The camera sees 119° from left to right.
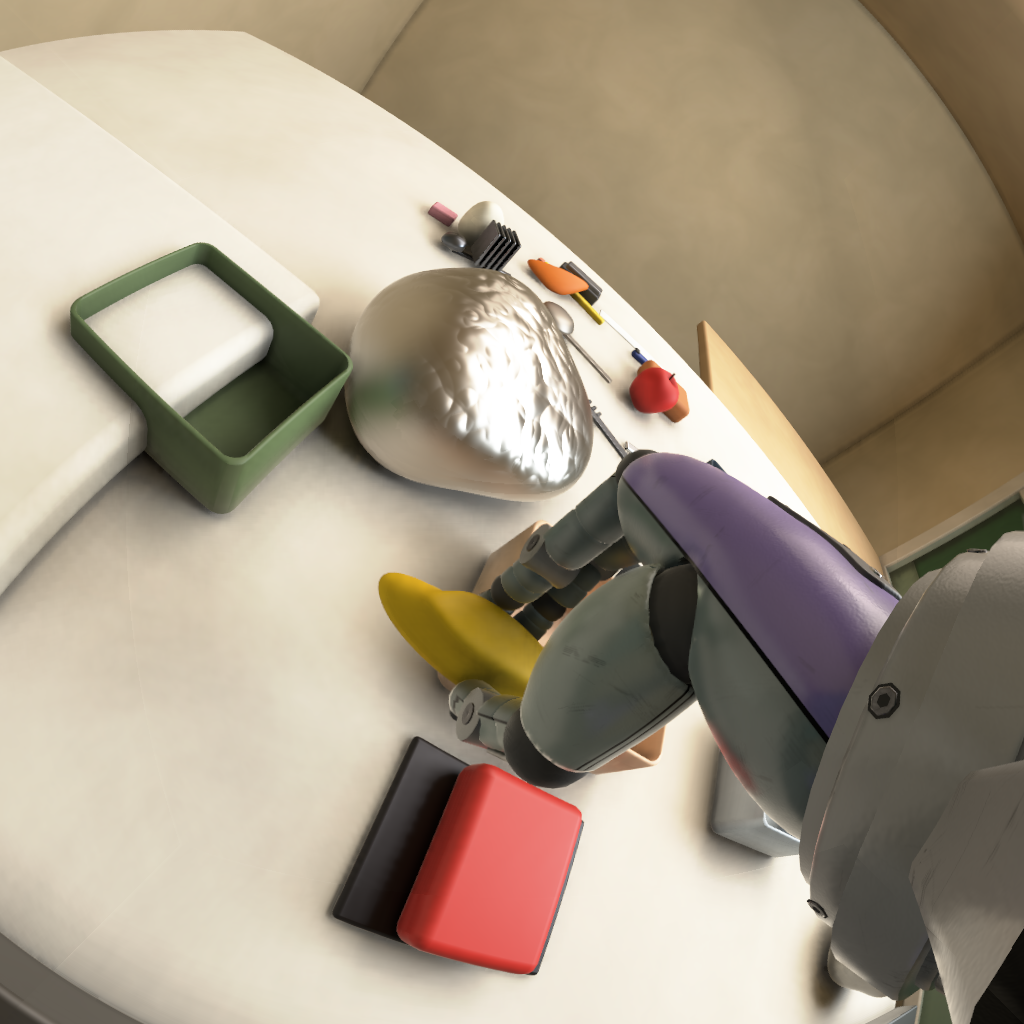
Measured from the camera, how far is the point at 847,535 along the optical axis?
4.839 ft

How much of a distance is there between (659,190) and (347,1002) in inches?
109.09

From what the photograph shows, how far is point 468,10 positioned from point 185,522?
2.934m

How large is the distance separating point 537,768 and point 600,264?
2738 millimetres

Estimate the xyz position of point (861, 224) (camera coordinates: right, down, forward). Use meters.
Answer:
(1.775, -1.460, 1.748)

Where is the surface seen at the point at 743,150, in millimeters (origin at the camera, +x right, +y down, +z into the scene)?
(1127, -1759, 1751)

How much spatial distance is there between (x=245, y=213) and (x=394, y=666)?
1.226 feet

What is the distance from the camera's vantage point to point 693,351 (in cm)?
255.9

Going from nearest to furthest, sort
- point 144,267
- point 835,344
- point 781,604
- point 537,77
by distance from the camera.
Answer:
point 781,604 → point 144,267 → point 537,77 → point 835,344

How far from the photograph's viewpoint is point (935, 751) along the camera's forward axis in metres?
0.029

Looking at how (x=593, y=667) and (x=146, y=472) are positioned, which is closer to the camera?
(x=593, y=667)

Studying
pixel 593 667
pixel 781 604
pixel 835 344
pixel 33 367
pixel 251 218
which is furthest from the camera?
pixel 835 344

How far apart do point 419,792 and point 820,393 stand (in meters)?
3.007

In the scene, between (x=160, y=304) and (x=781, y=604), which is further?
(x=160, y=304)

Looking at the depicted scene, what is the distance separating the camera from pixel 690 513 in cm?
8.9

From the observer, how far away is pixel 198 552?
0.197 m

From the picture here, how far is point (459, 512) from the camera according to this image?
311 millimetres

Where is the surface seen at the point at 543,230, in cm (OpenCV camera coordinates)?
(5.0, -45.0, 69.7)

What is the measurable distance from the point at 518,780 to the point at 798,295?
2765mm

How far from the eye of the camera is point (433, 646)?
15.7 centimetres

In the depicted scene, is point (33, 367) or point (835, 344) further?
point (835, 344)

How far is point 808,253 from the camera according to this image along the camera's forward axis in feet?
6.456

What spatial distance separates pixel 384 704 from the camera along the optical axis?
8.72 inches
